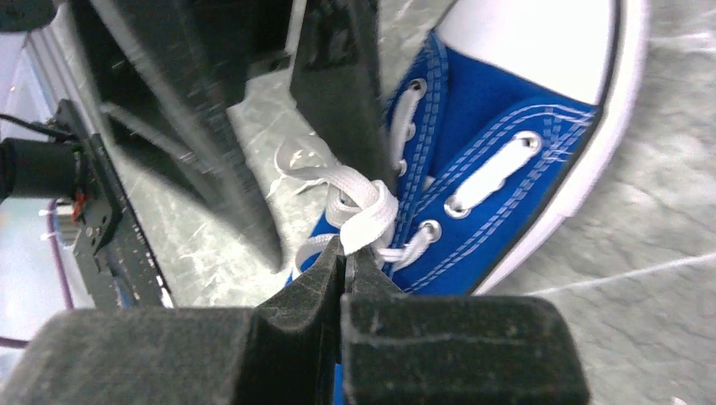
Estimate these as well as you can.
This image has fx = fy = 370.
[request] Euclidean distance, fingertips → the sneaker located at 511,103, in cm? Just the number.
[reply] 8.1
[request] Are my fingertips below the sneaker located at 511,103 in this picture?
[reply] yes
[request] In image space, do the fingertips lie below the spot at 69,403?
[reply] no
